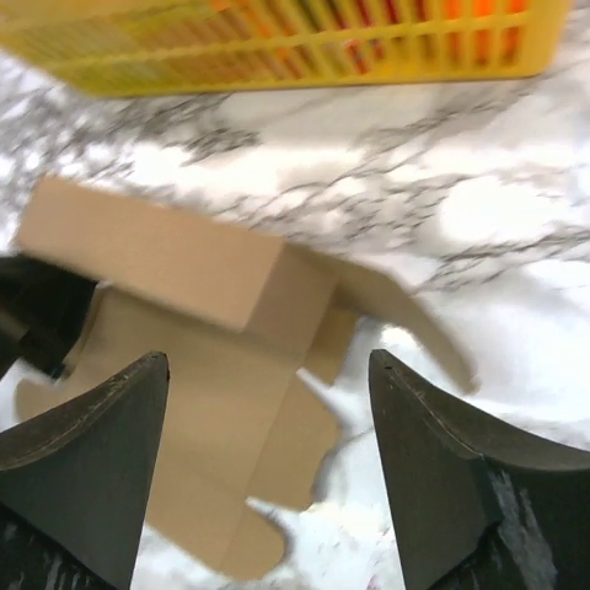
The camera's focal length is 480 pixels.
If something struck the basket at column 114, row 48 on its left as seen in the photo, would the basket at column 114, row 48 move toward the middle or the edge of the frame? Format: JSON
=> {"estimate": "the middle"}
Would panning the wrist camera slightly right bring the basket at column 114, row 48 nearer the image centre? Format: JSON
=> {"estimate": "no"}
